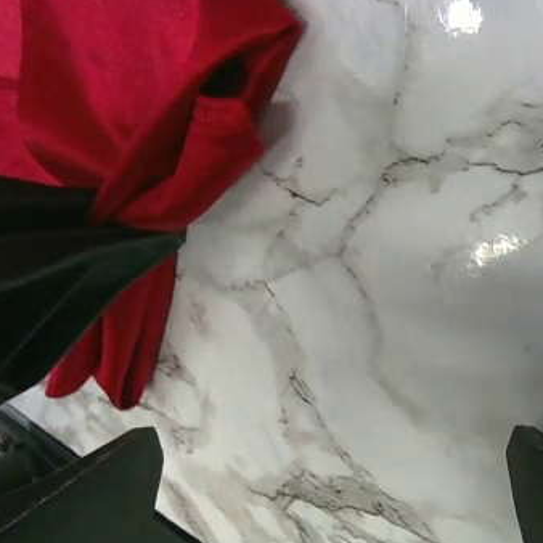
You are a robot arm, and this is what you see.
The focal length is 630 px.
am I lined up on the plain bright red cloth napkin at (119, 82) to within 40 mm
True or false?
False.

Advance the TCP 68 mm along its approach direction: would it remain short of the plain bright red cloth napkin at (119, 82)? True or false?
True.

